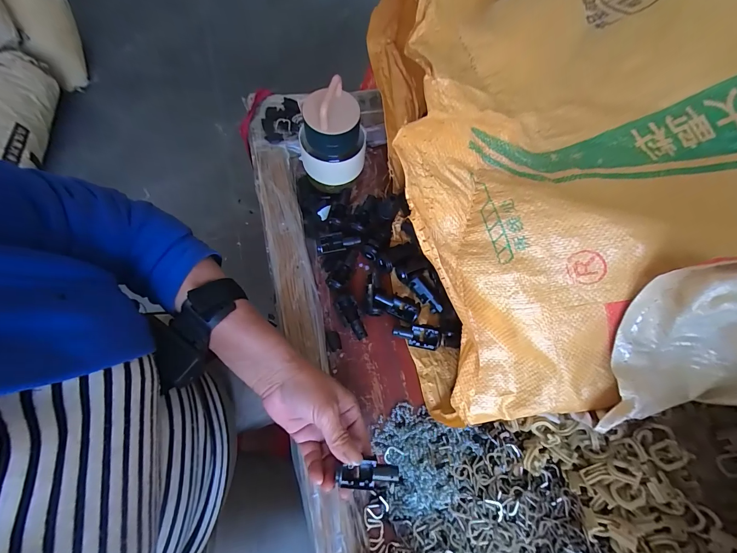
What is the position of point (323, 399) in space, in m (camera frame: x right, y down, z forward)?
(-0.039, 0.105, 0.284)

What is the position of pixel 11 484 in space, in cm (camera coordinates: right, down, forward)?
(-17.1, 9.9, 15.9)

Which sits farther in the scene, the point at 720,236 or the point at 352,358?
the point at 352,358

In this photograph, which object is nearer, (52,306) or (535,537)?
(52,306)

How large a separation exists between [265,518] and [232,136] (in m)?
1.402

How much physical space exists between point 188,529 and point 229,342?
0.576 feet

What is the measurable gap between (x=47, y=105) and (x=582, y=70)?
5.636 feet

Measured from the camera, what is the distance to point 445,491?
0.317m

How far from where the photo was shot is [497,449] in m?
0.344

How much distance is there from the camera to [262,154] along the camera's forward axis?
0.443 metres

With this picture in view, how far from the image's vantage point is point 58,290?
0.673 feet

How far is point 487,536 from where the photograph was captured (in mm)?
303

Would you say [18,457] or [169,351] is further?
[169,351]

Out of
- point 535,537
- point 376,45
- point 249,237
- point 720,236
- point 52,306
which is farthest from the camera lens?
point 249,237

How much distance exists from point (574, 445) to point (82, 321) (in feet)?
1.419

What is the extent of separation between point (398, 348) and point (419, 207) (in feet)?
0.590

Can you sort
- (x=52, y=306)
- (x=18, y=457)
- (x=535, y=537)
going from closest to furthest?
1. (x=18, y=457)
2. (x=52, y=306)
3. (x=535, y=537)

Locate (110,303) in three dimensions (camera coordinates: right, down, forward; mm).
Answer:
(-183, 19, 236)

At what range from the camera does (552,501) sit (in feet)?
1.051

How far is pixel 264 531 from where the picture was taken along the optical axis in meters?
0.402

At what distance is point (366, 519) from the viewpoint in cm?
32.5

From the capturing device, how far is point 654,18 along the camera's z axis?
33.6 centimetres

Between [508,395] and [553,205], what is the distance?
0.178m
